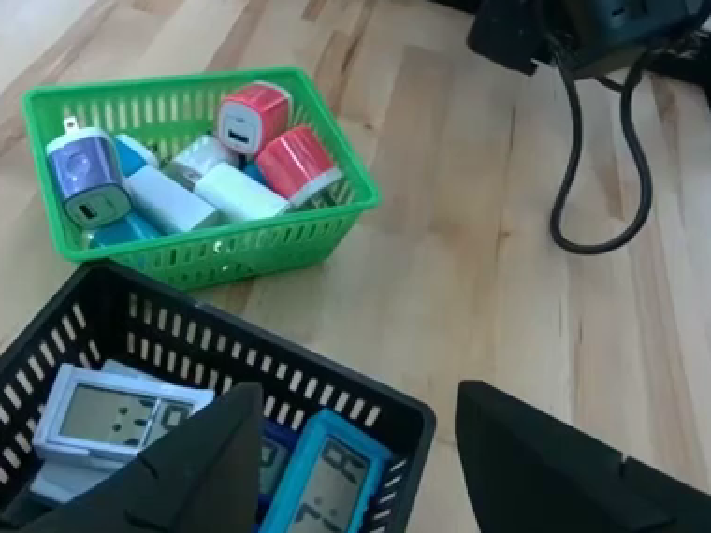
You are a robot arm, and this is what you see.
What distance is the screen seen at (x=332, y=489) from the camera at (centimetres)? 22.8
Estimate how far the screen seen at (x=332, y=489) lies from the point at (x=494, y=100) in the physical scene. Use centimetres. 36.2
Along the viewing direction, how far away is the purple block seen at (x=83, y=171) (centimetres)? 25.9
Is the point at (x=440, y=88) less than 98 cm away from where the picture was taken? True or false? true
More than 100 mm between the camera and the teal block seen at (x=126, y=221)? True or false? true
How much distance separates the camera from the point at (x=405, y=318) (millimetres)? 334
